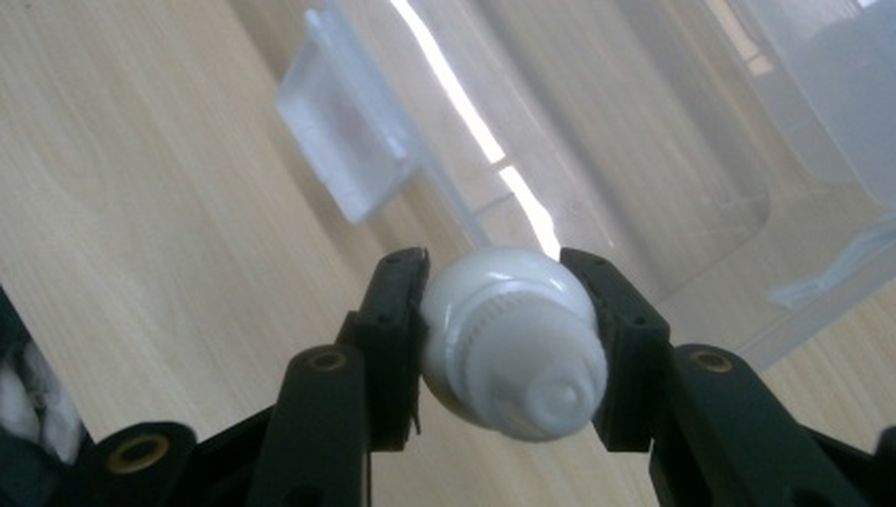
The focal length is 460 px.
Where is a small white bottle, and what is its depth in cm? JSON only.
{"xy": [514, 364], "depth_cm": 6.8}
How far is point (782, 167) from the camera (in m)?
0.27
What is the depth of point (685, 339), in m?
0.26
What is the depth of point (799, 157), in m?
0.27
